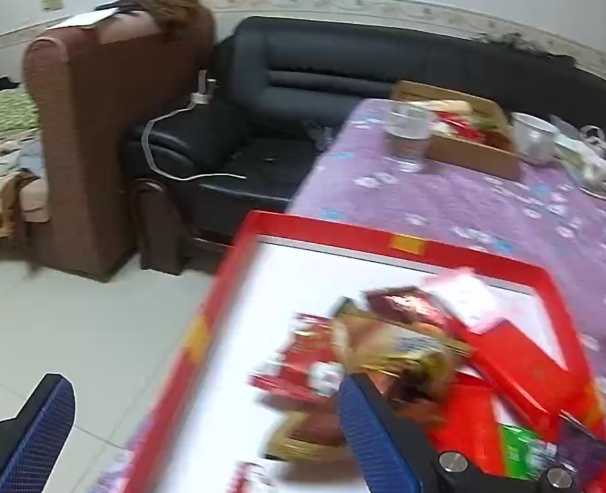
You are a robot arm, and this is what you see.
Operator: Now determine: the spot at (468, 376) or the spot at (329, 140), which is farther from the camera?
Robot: the spot at (329, 140)
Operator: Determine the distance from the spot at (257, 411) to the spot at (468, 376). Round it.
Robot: roughly 0.12 m
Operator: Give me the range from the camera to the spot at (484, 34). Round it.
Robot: roughly 1.51 m
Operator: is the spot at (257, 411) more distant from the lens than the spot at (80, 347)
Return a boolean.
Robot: false
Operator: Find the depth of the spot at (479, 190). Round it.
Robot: roughly 0.48 m
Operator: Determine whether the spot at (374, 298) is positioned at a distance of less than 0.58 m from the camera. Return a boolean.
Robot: true
